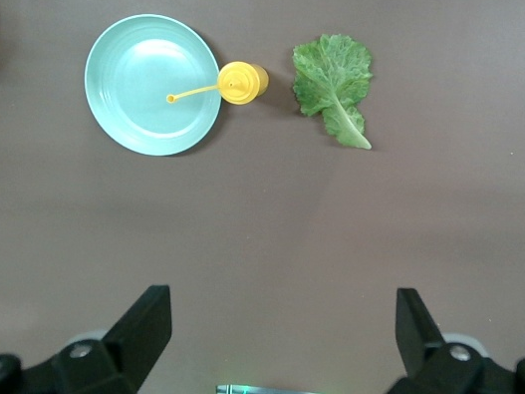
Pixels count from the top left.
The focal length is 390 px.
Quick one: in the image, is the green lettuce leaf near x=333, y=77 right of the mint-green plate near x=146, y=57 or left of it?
right
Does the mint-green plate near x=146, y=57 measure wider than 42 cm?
no
